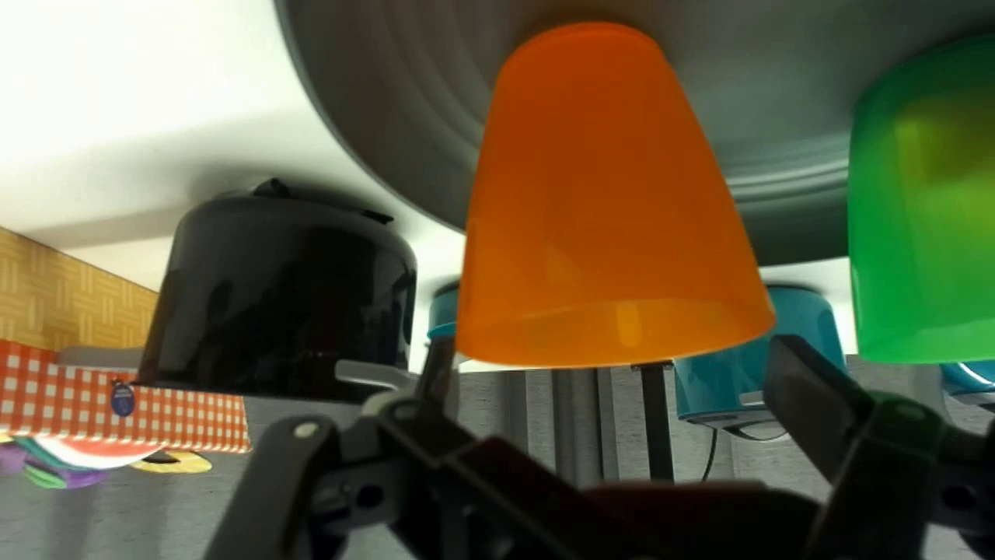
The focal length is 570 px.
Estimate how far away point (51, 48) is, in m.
0.16
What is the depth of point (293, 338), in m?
0.22
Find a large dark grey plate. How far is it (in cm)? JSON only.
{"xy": [775, 59], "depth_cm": 16.6}
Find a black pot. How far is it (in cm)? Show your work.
Position in the image: (288, 294)
Endpoints: (165, 279), (412, 301)
Size in pixels = sqrt((412 - 165)^2 + (301 - 279)^2) = 248 px
Physical size: about 10.0 cm
Depth = focal length * physical size / size in pixels = 570 * 10.0 / 248 = 23.0 cm
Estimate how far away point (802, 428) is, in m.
0.14
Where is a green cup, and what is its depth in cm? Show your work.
Position in the image: (923, 125)
Endpoints: (921, 55), (921, 362)
Size in pixels = 362 - 55 = 307 px
Physical size: about 8.6 cm
Depth = focal length * physical size / size in pixels = 570 * 8.6 / 307 = 16.0 cm
